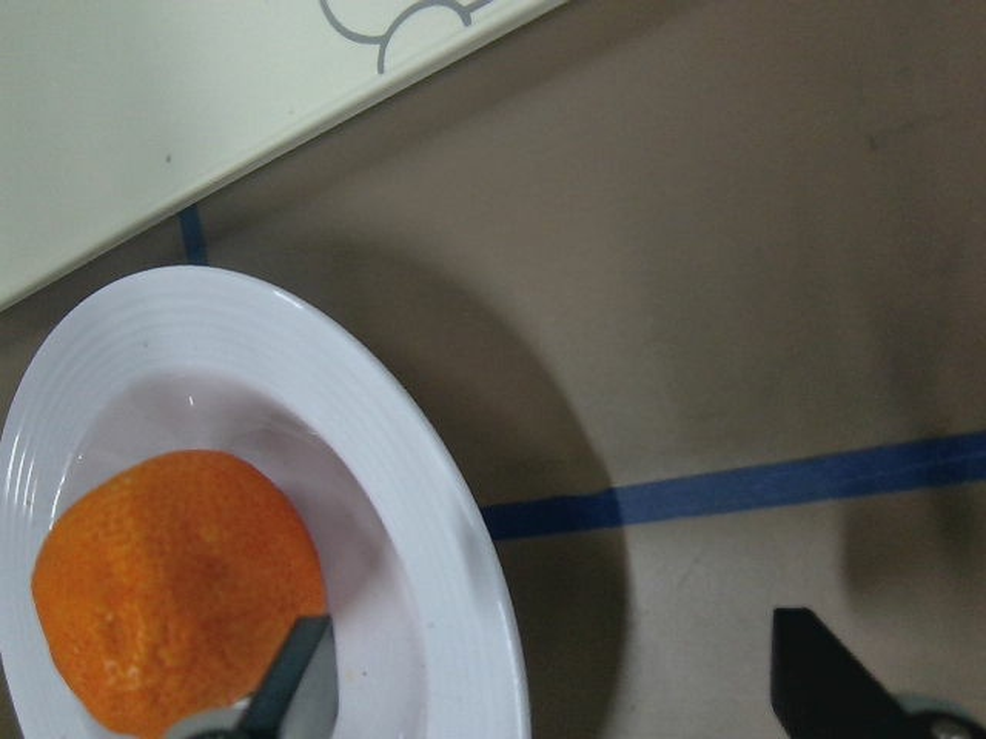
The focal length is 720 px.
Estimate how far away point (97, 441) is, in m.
0.245
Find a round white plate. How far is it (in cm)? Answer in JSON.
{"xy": [182, 357], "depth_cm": 21.6}
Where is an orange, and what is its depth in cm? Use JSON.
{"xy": [173, 584], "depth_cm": 17.5}
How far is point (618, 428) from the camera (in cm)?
18.1
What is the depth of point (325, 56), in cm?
21.3
